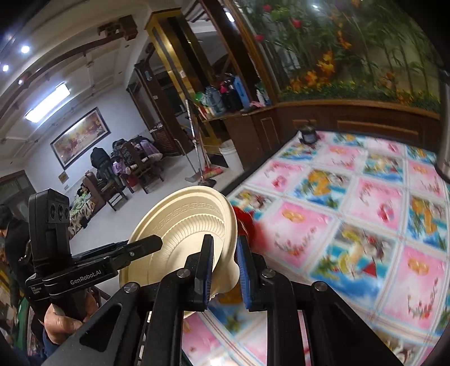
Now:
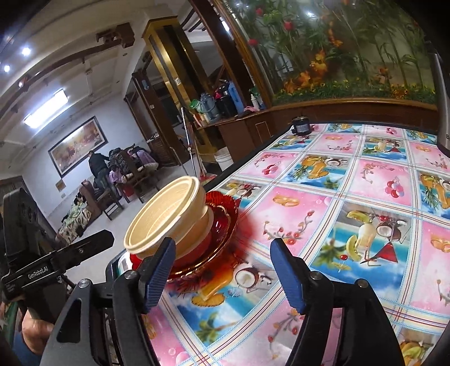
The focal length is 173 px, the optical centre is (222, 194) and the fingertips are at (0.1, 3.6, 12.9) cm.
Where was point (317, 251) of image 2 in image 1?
[316, 263]
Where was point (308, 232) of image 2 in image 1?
[310, 246]
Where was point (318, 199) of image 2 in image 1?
[320, 217]
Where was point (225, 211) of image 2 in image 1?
[243, 225]
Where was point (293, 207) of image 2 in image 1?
[299, 223]
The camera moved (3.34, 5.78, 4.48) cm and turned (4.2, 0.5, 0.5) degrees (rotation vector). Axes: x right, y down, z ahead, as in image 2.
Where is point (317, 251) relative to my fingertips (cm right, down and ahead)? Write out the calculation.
Match in image 1: (316, 263)
Lens distortion: too large to triangulate
Estimated depth ~ 18.6 cm
Right of the camera ~ 12.0 cm
Down from the camera ~ 7.2 cm
Offset = (right, down, depth) - fingertips = (12.0, 7.2, 18.6) - (0.1, 3.6, 12.9) = (11.9, 3.6, 5.7) cm
If I closed now, would that point be between the fingertips? no
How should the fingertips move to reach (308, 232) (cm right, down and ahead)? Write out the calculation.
Match in image 1: (310, 246)
Lens distortion: too large to triangulate
Estimated depth ~ 21.7 cm
Right of the camera ~ 12.0 cm
Down from the camera ~ 5.3 cm
Offset = (right, down, depth) - fingertips = (12.0, 5.3, 21.7) - (0.1, 3.6, 12.9) = (11.9, 1.7, 8.8) cm
If I closed now, would that point be between the fingertips? no
